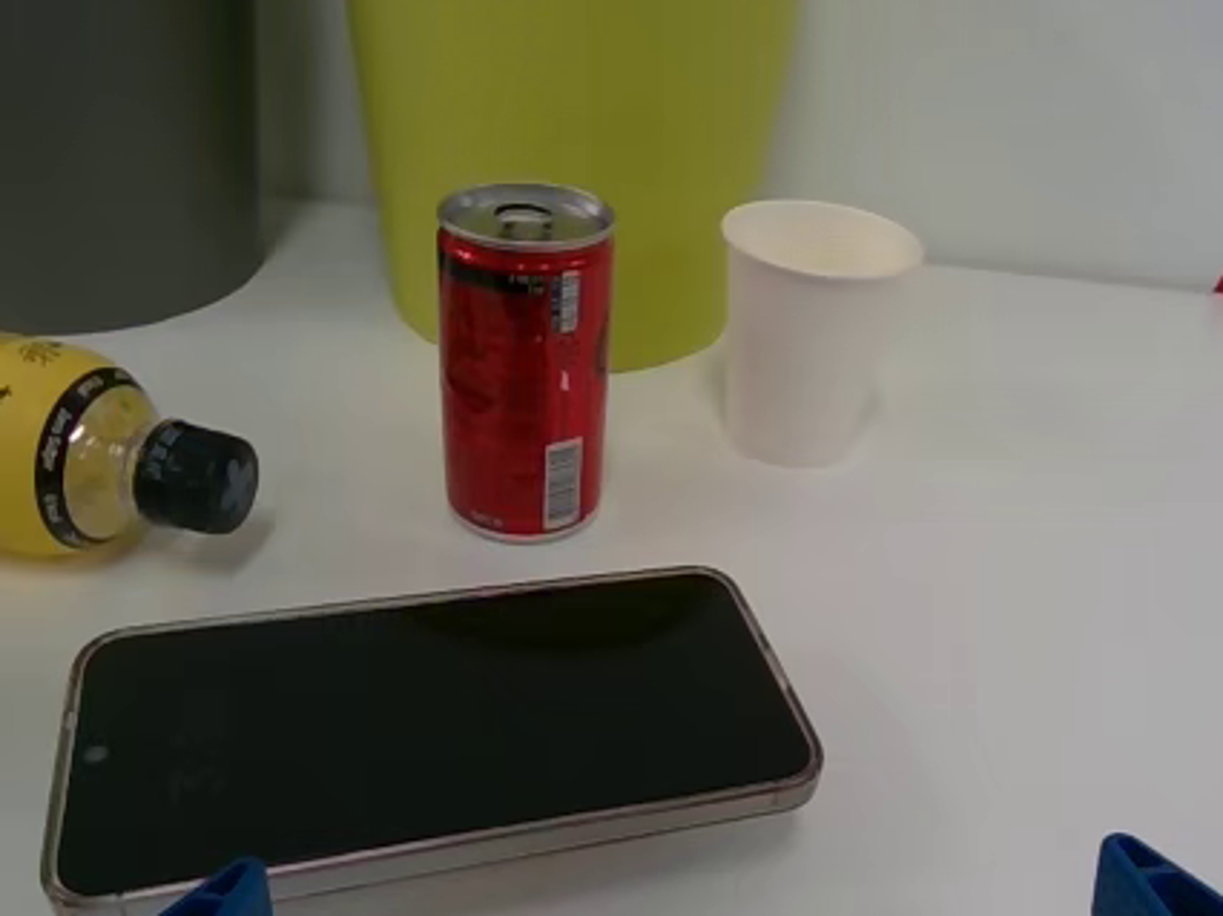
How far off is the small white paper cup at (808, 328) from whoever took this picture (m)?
0.387 m.
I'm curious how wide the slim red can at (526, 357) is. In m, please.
0.050 m.
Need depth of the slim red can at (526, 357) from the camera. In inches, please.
12.9 in.
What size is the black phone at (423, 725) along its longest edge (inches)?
6.4 in.
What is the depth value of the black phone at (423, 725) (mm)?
253 mm.
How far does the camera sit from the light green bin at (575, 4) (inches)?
14.9 in.
